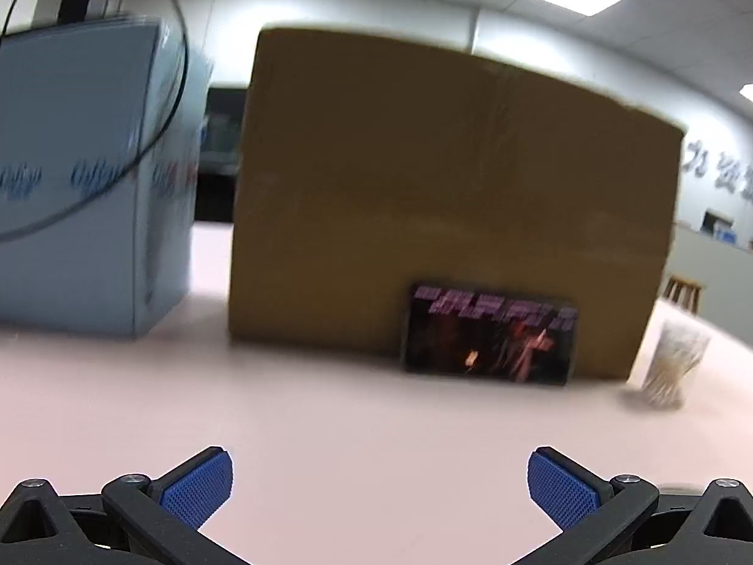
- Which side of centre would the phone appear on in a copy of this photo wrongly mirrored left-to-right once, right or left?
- left
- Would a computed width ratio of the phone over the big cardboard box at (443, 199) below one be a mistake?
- no
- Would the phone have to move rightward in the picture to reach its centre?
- no
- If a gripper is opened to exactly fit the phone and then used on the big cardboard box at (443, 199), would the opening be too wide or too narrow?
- too narrow
